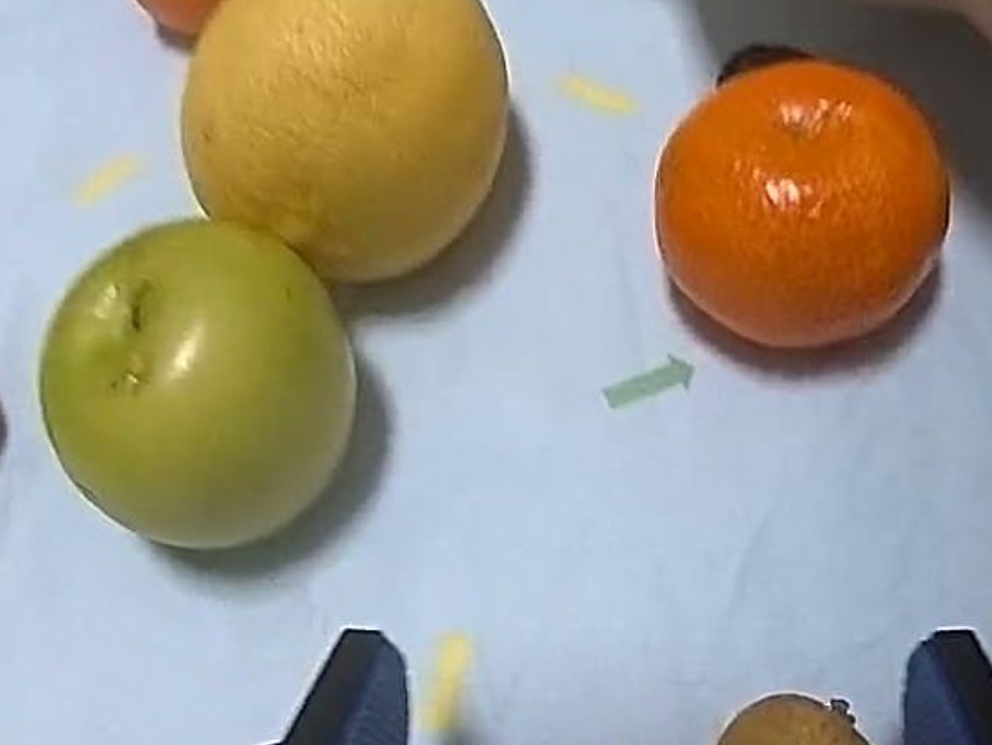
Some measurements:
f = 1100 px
[request] which way would the green apple have to go, left or right, to be in the middle of the frame horizontally?
[reply] right
[request] In relation to the bigger orange seen at (x=799, y=203), is the yellow citrus right or left in the image?
[reply] left
[request] Is the bigger orange seen at (x=799, y=203) wider than 0.8 inches in width?
[reply] yes
[request] Looking at the frame, which way is the green apple from the yellow citrus, up or down?
[reply] down
[request] If the bigger orange seen at (x=799, y=203) were slid to the green apple, which way would it move in the image, down or up?
[reply] down
